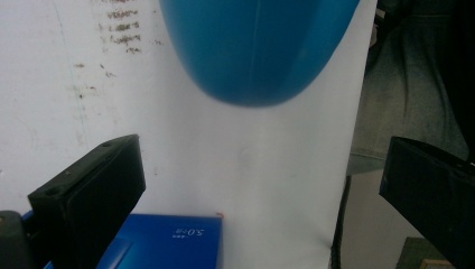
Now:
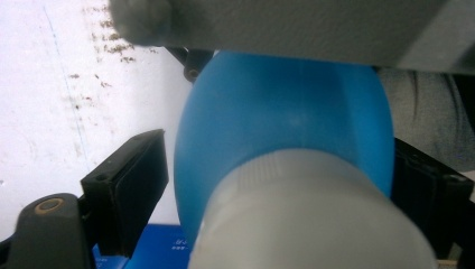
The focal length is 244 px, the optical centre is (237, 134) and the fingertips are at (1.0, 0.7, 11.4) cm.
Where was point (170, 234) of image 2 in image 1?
[170, 225]
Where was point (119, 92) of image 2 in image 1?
[123, 82]
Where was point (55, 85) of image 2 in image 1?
[59, 74]
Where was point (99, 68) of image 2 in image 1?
[104, 58]
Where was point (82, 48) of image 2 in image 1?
[88, 38]
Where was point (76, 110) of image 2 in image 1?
[80, 99]
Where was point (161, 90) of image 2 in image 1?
[165, 81]
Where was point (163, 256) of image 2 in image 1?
[162, 245]
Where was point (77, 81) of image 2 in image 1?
[82, 70]
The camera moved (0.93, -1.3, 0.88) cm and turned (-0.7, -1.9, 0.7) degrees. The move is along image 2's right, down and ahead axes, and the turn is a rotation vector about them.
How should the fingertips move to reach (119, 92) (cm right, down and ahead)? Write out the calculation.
Same point in image 1: (123, 82)
Lens distortion: small
Corrected for the turn = (123, 82) rotated by (0.7, 1.9, -0.7) degrees = (132, 81)
Parallax in x = 132 - 119 = 13 px
Pixels from centre = 132 - 237 = -105 px
Depth = (focal length · move right - pixels from centre · move ahead) / parallax = (244 · 0.93 - (-105) · 0.88) / 13 = (226.92 - (-92.4)) / 13 = 319.32 / 13 = 24.6 cm
Right of the camera ≈ -12.0 cm
Down from the camera ≈ -4.3 cm
Offset = (right, down, depth) - fingertips = (-12.0, -4.3, 24.6) - (1.0, 0.7, 11.4) = (-13.0, -5.0, 13.2) cm
Would the fingertips close on that exact spot? no
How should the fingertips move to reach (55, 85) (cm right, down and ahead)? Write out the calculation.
Same point in image 1: (59, 74)
Lens distortion: small
Corrected for the turn = (59, 74) rotated by (0.7, 1.9, -0.7) degrees = (70, 74)
Parallax in x = 70 - 55 = 15 px
Pixels from centre = 70 - 237 = -167 px
Depth = (focal length · move right - pixels from centre · move ahead) / parallax = (244 · 0.93 - (-167) · 0.88) / 15 = (226.92 - (-146.96)) / 15 = 373.88 / 15 = 24.9 cm
Right of the camera ≈ -18.8 cm
Down from the camera ≈ -5.1 cm
Offset = (right, down, depth) - fingertips = (-18.8, -5.1, 24.9) - (1.0, 0.7, 11.4) = (-19.8, -5.8, 13.5) cm
Would the fingertips close on that exact spot? no
